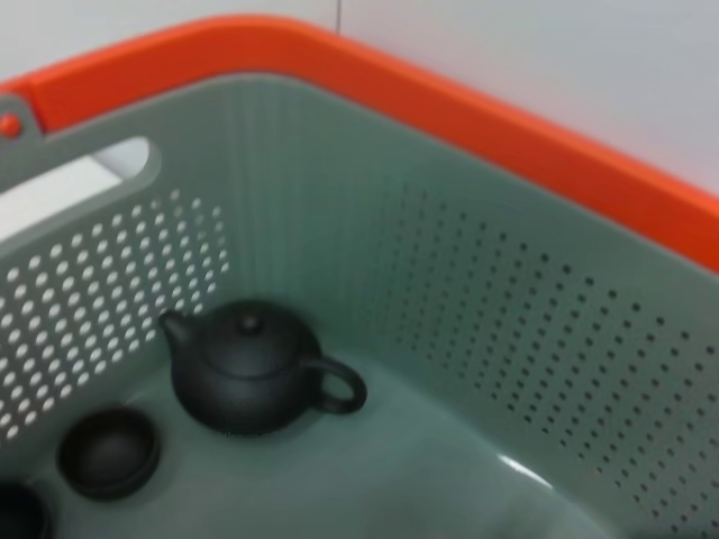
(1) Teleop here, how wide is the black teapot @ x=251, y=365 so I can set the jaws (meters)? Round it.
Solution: 0.08 m.
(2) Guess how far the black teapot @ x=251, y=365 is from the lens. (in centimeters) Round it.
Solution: 35 cm.
